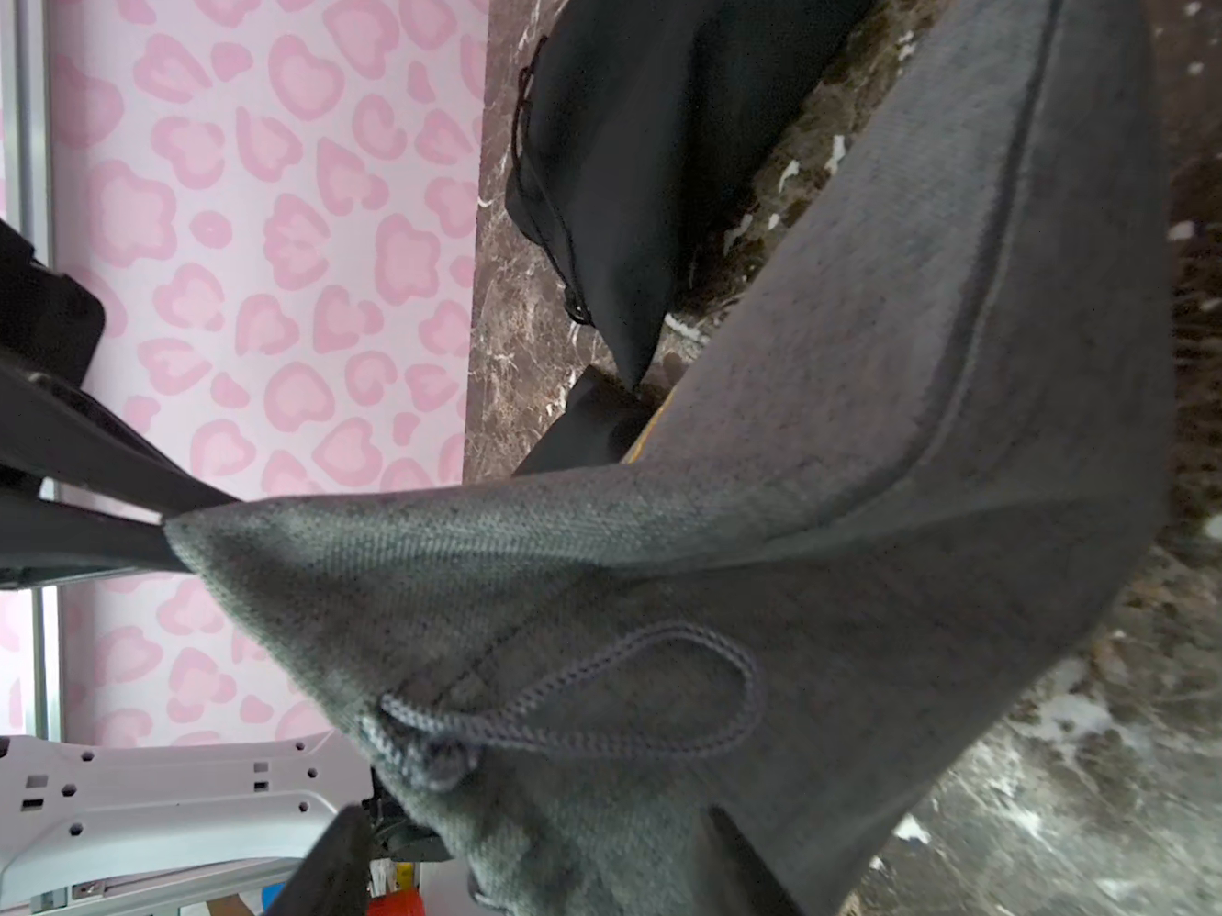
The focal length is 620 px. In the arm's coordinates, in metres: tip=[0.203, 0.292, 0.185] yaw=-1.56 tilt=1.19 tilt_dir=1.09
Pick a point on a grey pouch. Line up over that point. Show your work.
Grey pouch: pixel (540, 723)
Going straight down, the gripper lands at: (652, 807)
Gap right in the image ≈ -0.006 m
Gap up in the image ≈ 0.013 m
Image right, in the arm's axes = (cos(yaw), sin(yaw)) = (cos(-1.56), sin(-1.56)) = (0.011, -1.000)
Image up, in the arm's axes = (-sin(yaw), cos(yaw)) = (1.000, 0.011)
Move = gap right × image right + gap up × image up = -0.006 × (0.011, -1.000) + 0.013 × (1.000, 0.011) = (0.013, 0.006) m
Target = tip + move = (0.203, 0.292) + (0.013, 0.006) = (0.216, 0.298) m
Distance to move = √(0.013² + 0.006²) = 0.014 m
Lined up to begin with (within 0.02 m)? 0.014 < 0.02, so yes
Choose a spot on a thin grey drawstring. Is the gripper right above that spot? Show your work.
Thin grey drawstring: pixel (435, 754)
Going straight down, the gripper lands at: (652, 807)
Gap right in the image ≈ -0.011 m
Gap up in the image ≈ 0.009 m
Image right, in the arm's axes = (cos(yaw), sin(yaw)) = (cos(-1.56), sin(-1.56)) = (0.011, -1.000)
Image up, in the arm's axes = (-sin(yaw), cos(yaw)) = (1.000, 0.011)
Move = gap right × image right + gap up × image up = -0.011 × (0.011, -1.000) + 0.009 × (1.000, 0.011) = (0.009, 0.011) m
Target = tip + move = (0.203, 0.292) + (0.009, 0.011) = (0.212, 0.303) m
Distance to move = √(0.009² + 0.011²) = 0.014 m
Lined up (within 0.02 m)? 0.014 < 0.02, so yes
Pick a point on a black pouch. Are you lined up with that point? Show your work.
Black pouch: pixel (692, 42)
Going straight down, the gripper lands at: (652, 807)
Gap right in the image ≈ -0.100 m, after correcting for the viewing angle (in raw pixels, the point is right of the landing spot)
Gap up in the image ≈ 0.202 m
Image right, in the arm's axes = (cos(yaw), sin(yaw)) = (cos(-1.56), sin(-1.56)) = (0.011, -1.000)
Image up, in the arm's axes = (-sin(yaw), cos(yaw)) = (1.000, 0.011)
Move = gap right × image right + gap up × image up = -0.100 × (0.011, -1.000) + 0.202 × (1.000, 0.011) = (0.201, 0.102) m
Target = tip + move = (0.203, 0.292) + (0.201, 0.102) = (0.404, 0.394) m
Distance to move = √(0.201² + 0.102²) = 0.225 m
Lined up (within 0.02 m)? 0.225 ≥ 0.02, so no
